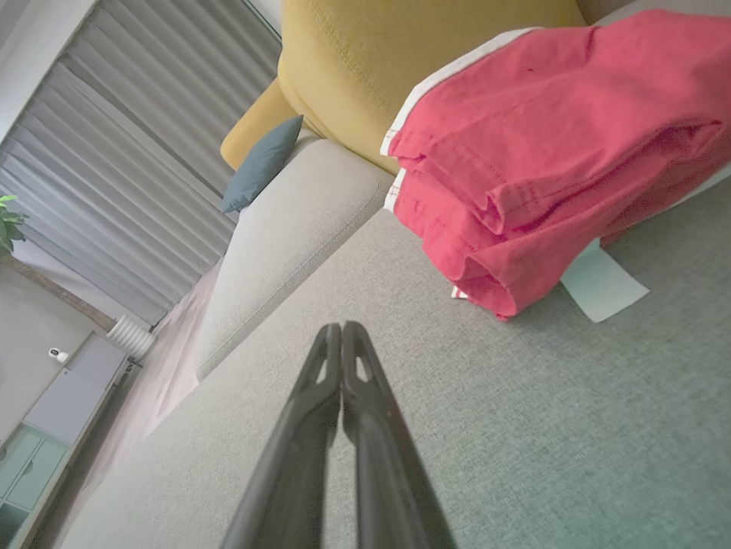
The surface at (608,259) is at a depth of 184 mm.
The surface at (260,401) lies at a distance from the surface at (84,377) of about 2934 mm.
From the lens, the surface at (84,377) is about 2456 mm away.
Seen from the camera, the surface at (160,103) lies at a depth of 3289 mm.
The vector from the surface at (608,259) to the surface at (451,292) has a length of 85 mm.
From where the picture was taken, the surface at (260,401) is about 311 mm away.
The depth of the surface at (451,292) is 241 mm.
